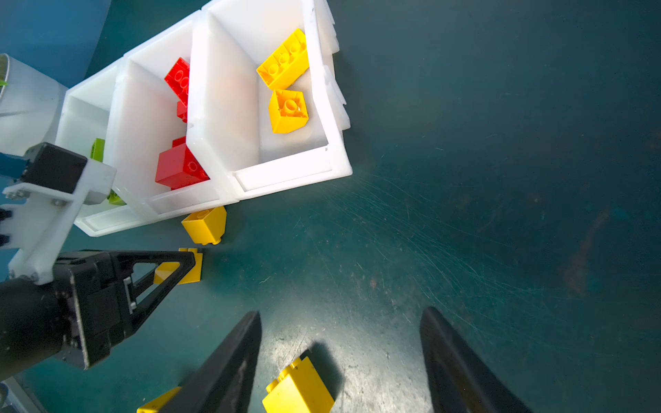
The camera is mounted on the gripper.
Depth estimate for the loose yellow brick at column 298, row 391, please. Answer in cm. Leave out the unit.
17.3

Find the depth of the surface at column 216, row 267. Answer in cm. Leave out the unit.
26.0

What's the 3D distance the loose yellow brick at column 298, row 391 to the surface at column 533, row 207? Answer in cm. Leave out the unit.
21.5

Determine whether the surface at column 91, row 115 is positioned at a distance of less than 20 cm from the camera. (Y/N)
N

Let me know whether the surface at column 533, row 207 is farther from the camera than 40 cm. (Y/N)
N

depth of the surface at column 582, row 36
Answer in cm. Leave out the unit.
18.0

